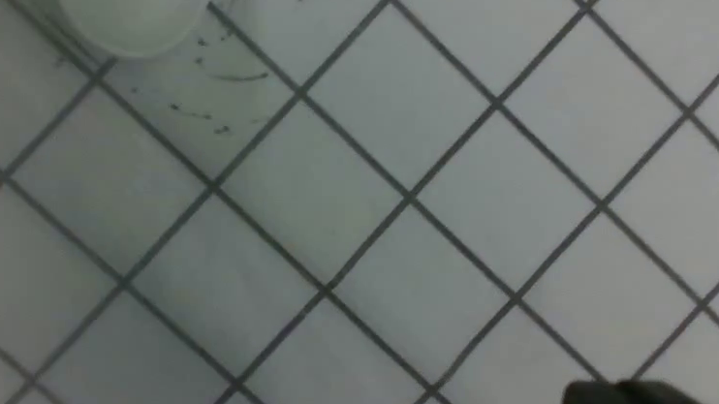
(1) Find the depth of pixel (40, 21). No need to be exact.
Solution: 26 centimeters
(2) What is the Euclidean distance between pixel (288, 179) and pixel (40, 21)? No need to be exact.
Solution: 9 centimeters
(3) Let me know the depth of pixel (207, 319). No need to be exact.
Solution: 27 centimeters
